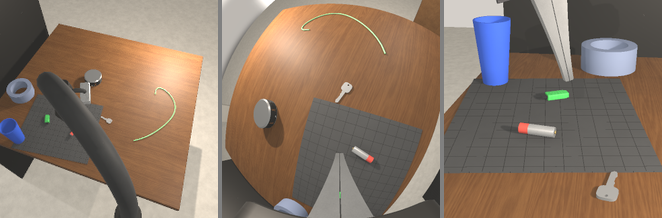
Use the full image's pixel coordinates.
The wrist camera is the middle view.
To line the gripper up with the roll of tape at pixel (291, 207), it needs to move 150 mm to the left.
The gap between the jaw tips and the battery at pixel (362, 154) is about 79 mm.
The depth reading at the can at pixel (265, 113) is 240 mm.
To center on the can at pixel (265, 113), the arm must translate left.
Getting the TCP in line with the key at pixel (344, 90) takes 13 mm to the right and 105 mm up.
